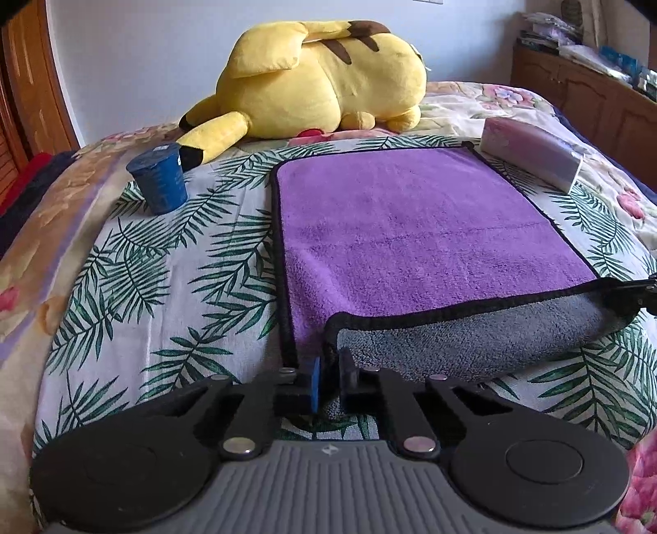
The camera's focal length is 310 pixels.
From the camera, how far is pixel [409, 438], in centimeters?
6.1 centimeters
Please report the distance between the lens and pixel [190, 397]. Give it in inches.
3.1 inches
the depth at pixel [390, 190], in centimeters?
30.9 centimeters
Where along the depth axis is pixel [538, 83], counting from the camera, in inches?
44.0 inches
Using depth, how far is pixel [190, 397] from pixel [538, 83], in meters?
1.951 meters
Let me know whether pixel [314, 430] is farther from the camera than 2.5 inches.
yes
